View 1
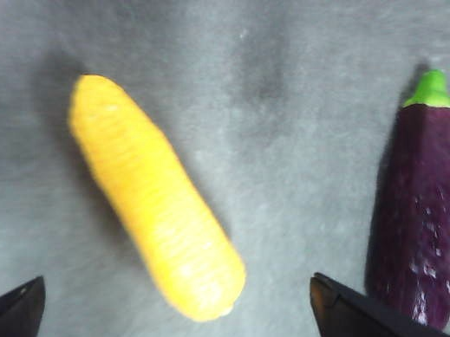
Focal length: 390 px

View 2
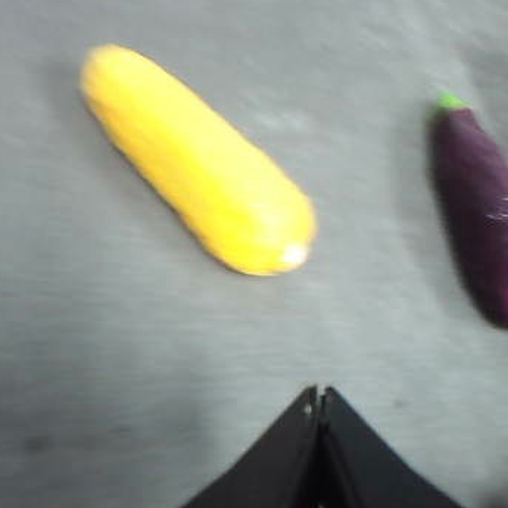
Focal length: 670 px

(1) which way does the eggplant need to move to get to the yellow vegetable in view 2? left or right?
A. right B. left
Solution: B
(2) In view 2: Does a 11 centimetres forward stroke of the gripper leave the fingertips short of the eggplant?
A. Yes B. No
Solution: A
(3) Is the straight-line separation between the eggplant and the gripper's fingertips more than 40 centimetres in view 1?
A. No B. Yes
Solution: A
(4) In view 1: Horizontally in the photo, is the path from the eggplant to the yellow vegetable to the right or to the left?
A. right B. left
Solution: B
